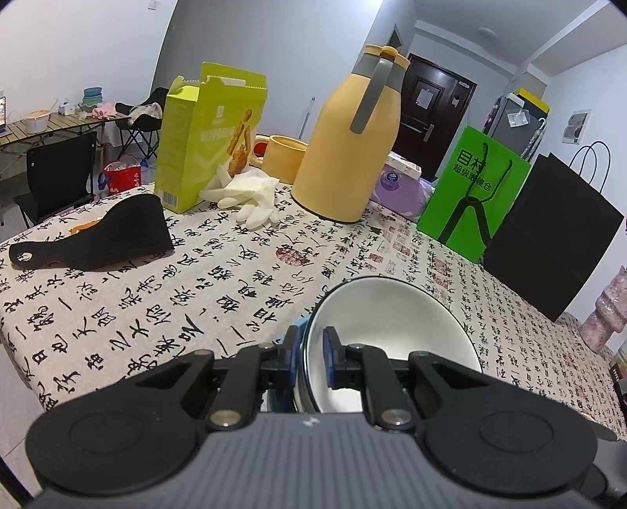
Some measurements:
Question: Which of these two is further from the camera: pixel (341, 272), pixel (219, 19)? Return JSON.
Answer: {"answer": "pixel (219, 19)"}

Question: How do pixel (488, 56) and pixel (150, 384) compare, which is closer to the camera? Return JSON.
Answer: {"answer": "pixel (150, 384)"}

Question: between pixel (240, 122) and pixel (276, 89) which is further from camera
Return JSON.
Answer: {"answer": "pixel (276, 89)"}

